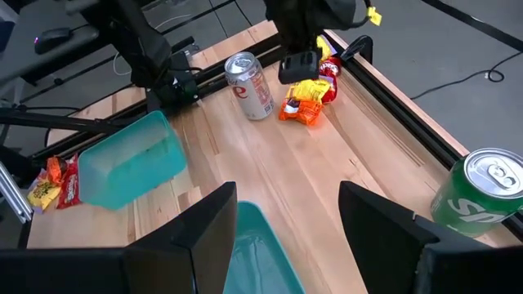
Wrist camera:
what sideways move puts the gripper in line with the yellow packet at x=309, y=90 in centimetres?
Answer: Right: 6.9 cm.
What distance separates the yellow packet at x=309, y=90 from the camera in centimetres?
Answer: 49.9 cm.
